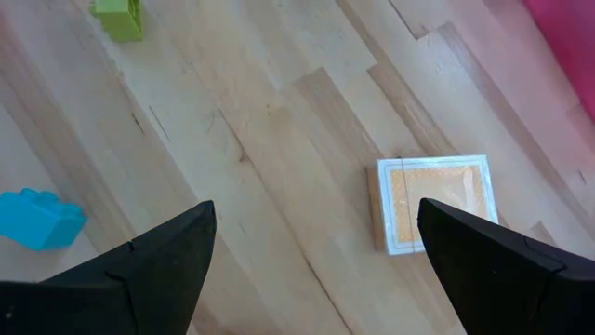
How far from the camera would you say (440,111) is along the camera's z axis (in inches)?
9.96

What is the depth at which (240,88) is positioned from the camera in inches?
8.94

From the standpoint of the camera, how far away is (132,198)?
0.661 ft

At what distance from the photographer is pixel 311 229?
218 millimetres

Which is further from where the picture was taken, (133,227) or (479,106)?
(479,106)

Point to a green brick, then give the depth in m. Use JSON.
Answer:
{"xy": [119, 20], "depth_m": 0.195}

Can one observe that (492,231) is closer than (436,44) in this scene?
Yes

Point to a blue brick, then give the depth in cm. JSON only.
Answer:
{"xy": [37, 219], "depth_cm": 16.3}

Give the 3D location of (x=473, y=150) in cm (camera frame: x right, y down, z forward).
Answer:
(14.8, -1.3, 25.2)

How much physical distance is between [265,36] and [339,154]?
0.109m

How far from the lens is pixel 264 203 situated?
216 mm

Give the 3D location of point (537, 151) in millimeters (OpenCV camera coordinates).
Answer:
(211, -12, 263)

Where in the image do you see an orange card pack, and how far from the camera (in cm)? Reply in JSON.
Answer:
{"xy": [451, 186], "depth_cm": 22.2}

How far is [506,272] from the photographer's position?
6.9 cm

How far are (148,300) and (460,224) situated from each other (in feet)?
0.266

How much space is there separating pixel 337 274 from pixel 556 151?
22.6cm

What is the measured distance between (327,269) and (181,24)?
0.692 feet

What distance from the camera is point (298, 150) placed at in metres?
0.227

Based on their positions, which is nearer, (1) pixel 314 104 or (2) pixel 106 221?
(2) pixel 106 221

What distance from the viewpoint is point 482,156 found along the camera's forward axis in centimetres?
23.1
